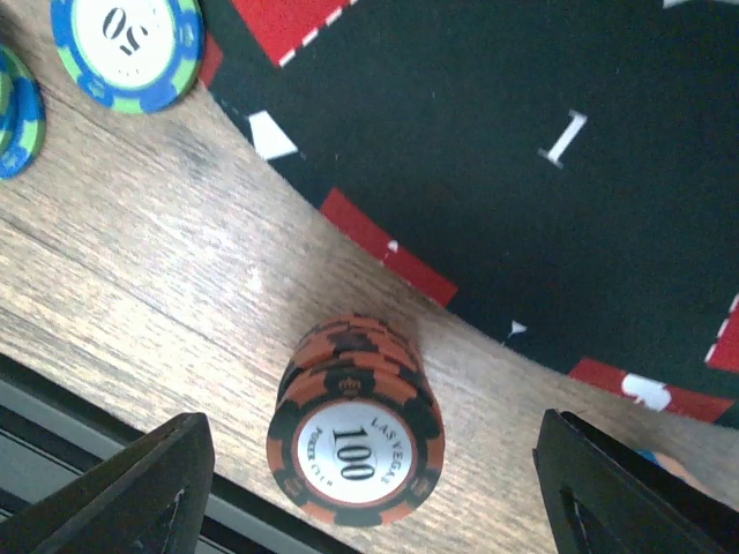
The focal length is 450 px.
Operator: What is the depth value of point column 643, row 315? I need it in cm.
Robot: 12.4 centimeters
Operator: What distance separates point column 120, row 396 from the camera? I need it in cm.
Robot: 14.2 centimeters
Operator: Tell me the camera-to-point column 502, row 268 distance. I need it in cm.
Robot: 12.3 centimeters
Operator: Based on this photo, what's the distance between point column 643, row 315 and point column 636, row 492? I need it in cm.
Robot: 7.5 centimeters
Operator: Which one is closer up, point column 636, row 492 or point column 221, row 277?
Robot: Point column 636, row 492
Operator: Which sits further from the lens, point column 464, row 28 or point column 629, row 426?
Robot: Point column 629, row 426
